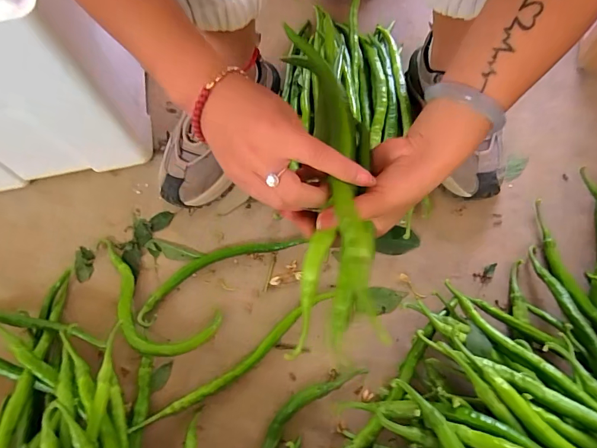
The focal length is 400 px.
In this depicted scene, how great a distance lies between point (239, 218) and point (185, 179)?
85mm

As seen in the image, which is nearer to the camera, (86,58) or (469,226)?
(86,58)

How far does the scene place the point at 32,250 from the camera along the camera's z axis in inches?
20.84

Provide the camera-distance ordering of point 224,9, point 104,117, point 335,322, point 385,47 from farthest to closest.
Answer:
point 385,47, point 104,117, point 224,9, point 335,322

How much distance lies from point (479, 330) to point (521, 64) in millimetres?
253

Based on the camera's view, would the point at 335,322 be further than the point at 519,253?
No

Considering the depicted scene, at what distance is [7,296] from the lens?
1.644ft

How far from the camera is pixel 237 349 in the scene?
461 mm

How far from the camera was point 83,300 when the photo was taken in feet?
1.663

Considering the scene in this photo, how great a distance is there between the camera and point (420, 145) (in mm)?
307

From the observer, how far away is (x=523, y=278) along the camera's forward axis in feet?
1.534

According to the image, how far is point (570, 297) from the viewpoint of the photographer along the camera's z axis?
1.383 feet

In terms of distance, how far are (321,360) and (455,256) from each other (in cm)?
20.8

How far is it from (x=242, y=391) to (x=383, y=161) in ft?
0.970

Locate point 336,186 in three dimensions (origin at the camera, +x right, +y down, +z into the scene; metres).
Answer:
(0.027, -0.026, 0.277)

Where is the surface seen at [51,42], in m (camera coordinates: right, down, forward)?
(-0.226, -0.166, 0.372)

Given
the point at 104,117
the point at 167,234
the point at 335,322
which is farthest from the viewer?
the point at 167,234

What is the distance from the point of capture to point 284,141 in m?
0.267

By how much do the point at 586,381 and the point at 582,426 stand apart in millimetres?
49

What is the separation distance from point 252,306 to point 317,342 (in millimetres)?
88

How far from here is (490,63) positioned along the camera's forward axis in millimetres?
284

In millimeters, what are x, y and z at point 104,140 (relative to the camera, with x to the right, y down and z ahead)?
(-240, -103, 501)

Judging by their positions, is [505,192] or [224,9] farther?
[505,192]
